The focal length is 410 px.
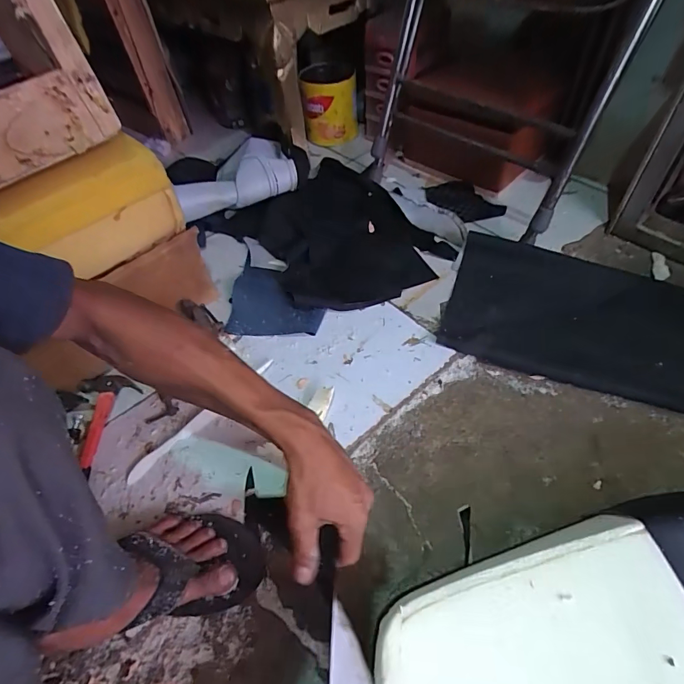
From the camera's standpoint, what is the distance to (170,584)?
0.46 m

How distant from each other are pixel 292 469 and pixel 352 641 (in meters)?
0.17

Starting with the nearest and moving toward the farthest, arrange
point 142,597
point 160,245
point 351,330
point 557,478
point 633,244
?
point 142,597 → point 557,478 → point 160,245 → point 351,330 → point 633,244

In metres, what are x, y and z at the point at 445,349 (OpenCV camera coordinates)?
(0.173, 0.013, 0.691)

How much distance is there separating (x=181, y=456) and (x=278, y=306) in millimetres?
299

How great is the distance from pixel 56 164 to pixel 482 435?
2.203 feet

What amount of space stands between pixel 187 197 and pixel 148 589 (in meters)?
0.70

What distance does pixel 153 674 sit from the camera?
462 mm

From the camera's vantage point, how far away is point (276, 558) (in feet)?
1.75

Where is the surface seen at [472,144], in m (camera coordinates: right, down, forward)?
(0.261, -0.394, 0.822)

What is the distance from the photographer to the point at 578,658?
0.37m

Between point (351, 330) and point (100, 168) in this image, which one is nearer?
point (100, 168)

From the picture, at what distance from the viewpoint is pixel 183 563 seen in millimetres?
487

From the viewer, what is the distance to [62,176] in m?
0.51

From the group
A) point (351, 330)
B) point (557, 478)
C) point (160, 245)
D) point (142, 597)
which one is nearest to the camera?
point (142, 597)

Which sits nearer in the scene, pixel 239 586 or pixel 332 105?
pixel 239 586

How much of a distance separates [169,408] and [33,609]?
34.3cm

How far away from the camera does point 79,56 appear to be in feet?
1.54

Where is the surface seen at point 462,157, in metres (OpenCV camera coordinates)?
(0.259, -0.397, 0.884)

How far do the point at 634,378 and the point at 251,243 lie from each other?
0.73 m

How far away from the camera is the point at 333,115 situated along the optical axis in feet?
3.42

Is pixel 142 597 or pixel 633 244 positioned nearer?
pixel 142 597

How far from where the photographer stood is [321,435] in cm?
40.5
